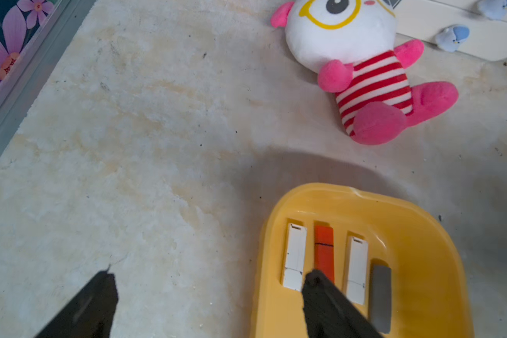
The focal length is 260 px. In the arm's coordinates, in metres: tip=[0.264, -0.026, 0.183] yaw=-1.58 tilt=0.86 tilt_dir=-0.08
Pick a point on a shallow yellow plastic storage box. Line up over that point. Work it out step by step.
Shallow yellow plastic storage box: pixel (430, 334)
Going straight down, the gripper lands at: (200, 260)
Offset right in the image: about 0.191 m
Offset up in the image: about -0.053 m
Image right, in the arm's axes = (cos(yaw), sin(yaw)) = (cos(-1.58), sin(-1.58)) = (-0.009, -1.000)
Image up, in the arm's axes = (-sin(yaw), cos(yaw)) = (1.000, -0.009)
Move = offset right * image right + offset up * image up = 0.191 * (-0.009, -1.000) + (-0.053) * (1.000, -0.009) = (-0.055, -0.191) m
New position = tip + move = (0.264, -0.026) + (-0.055, -0.191) = (0.209, -0.217) m
Length of the move = sqrt((-0.055)^2 + (-0.191)^2) = 0.199 m
Already lined up (within 0.02 m)? 0.199 >= 0.02, so no
